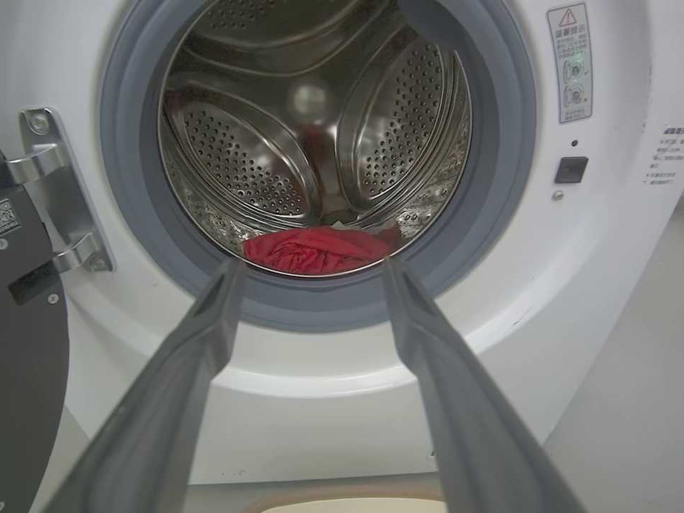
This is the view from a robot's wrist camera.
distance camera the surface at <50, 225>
Around 0.271 m
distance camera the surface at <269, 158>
Around 0.662 m
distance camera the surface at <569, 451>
Around 0.587 m
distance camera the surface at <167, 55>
Around 0.232 m
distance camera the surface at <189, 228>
Around 0.369 m
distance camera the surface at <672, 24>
Around 0.225 m
